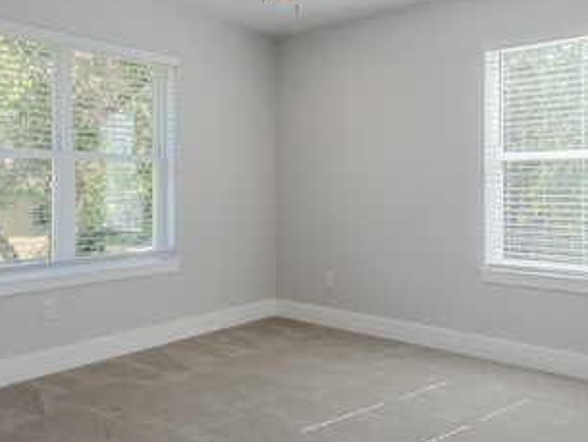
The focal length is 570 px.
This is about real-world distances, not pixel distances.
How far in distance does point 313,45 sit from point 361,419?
10.6ft

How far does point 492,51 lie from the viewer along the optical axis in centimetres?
386

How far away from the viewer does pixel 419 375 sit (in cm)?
369

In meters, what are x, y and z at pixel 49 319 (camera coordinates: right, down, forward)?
(-1.58, 0.62, 3.86)

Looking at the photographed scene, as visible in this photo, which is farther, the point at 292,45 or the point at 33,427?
the point at 292,45

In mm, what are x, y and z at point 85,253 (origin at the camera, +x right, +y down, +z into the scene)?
(-1459, 220, 4157)

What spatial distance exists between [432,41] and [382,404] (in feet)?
8.53

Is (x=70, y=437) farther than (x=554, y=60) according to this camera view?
No

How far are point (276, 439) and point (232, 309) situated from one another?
7.48 feet

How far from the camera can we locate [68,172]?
397cm

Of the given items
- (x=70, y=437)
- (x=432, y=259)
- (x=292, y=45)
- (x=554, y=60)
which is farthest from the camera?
(x=292, y=45)

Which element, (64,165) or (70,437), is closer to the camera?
(70,437)

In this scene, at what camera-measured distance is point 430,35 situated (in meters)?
4.19

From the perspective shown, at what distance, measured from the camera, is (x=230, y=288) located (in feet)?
16.5

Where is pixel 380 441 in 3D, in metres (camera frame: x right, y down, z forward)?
(0.42, 1.03, 2.78)

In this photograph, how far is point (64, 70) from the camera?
12.8ft

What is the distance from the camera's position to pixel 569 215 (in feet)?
11.9

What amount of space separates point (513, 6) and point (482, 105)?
2.24 ft

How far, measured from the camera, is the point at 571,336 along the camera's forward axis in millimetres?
3606

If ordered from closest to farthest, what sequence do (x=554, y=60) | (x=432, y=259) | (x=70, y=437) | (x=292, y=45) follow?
(x=70, y=437), (x=554, y=60), (x=432, y=259), (x=292, y=45)

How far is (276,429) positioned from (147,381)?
110 centimetres

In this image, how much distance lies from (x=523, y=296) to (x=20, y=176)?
11.1 ft

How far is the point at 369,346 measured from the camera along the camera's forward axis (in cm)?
438
